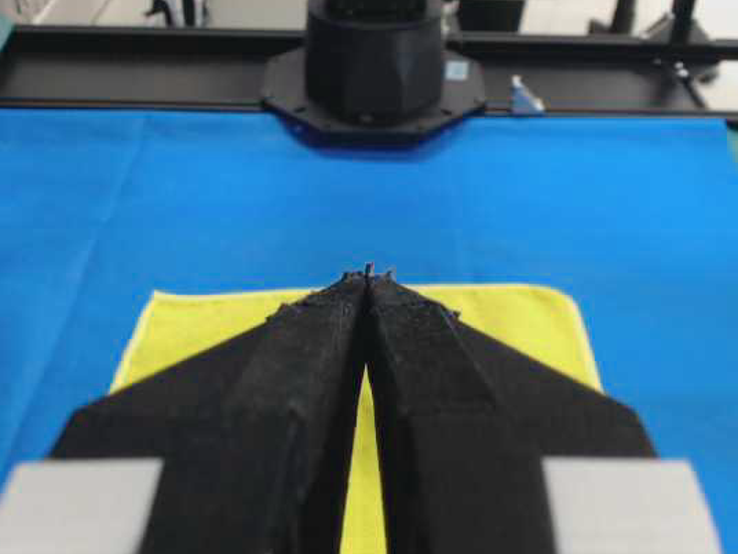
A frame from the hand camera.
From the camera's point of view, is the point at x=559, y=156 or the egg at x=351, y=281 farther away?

not found

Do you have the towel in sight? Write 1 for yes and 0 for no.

1

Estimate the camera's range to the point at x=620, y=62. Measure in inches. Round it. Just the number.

36

